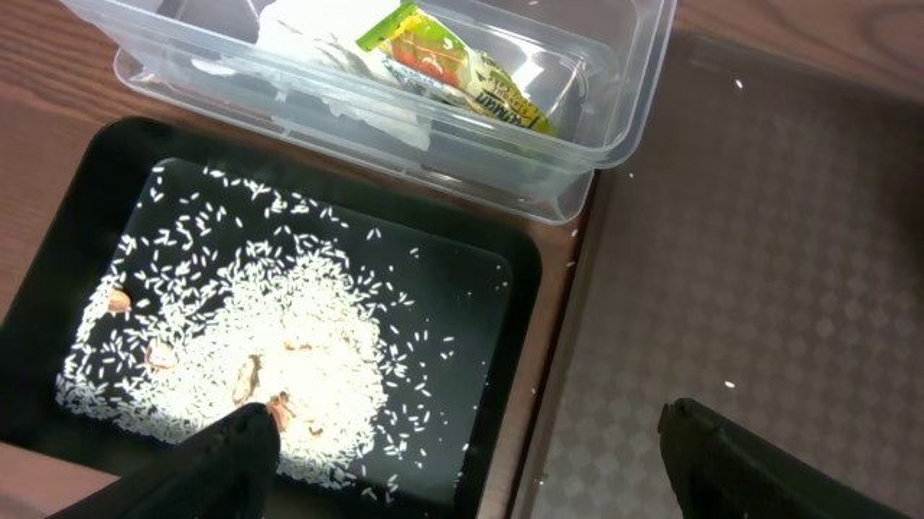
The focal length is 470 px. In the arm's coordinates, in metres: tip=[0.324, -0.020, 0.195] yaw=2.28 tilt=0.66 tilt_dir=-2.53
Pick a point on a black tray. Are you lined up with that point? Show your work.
Black tray: pixel (477, 258)
Where the gripper would land if it went straight down: (436, 378)
Gap right in the image ≈ 0.025 m
Gap up in the image ≈ 0.076 m
Image right, in the arm's axes = (cos(yaw), sin(yaw)) = (cos(2.28), sin(2.28)) = (-0.651, 0.759)
Image up, in the arm's axes = (-sin(yaw), cos(yaw)) = (-0.759, -0.651)
Move = gap right × image right + gap up × image up = 0.025 × (-0.651, 0.759) + 0.076 × (-0.759, -0.651) = (-0.074, -0.031) m
New position = tip + move = (0.324, -0.020) + (-0.074, -0.031) = (0.250, -0.051) m
Length of the move = √((-0.074)² + (-0.031)²) = 0.080 m
Lined up (within 0.02 m)? 0.080 ≥ 0.02, so no
